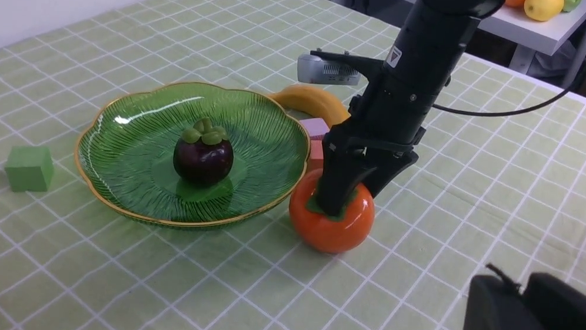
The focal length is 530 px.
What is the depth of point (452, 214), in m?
0.577
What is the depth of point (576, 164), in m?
0.670
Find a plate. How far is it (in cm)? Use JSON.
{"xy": [127, 142], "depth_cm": 59.3}
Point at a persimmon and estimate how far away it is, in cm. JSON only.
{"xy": [334, 234], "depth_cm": 49.2}
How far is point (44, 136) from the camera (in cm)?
60.2
